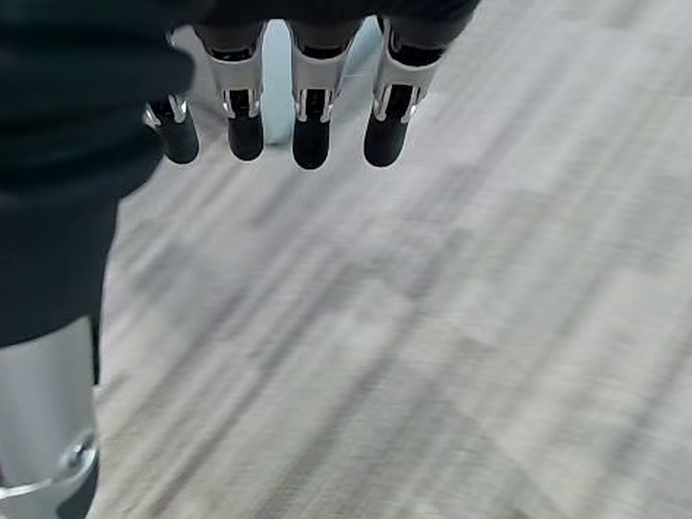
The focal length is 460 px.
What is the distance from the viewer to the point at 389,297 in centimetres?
62.9

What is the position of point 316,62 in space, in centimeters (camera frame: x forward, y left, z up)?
(14.4, 0.9, 6.1)

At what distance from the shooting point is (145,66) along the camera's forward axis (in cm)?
6.1

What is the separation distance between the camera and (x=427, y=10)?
0.096m

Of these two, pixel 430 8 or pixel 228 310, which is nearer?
pixel 430 8

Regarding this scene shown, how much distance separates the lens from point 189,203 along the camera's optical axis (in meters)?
0.774

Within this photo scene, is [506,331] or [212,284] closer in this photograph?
[506,331]

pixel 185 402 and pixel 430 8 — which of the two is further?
pixel 185 402

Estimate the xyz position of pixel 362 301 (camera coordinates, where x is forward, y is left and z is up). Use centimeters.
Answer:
(63.4, -2.1, -5.7)

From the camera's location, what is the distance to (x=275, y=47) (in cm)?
67.5

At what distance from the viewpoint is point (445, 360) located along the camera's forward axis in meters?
0.582

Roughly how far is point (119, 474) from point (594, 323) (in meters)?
0.636

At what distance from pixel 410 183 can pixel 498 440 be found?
35.4cm

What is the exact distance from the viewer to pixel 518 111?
705mm

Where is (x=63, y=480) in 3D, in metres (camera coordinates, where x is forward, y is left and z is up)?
(0.076, 0.050, -0.039)

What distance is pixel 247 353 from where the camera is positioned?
25.23 inches

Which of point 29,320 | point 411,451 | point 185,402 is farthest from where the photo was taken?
point 185,402

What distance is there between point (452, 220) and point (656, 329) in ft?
0.816

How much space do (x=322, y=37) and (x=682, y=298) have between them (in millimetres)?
575

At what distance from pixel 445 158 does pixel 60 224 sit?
682 millimetres

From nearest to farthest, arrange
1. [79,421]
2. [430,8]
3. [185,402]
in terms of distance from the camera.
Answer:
[79,421], [430,8], [185,402]

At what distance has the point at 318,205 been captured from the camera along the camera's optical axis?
0.713 metres

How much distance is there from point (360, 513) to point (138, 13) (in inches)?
22.81
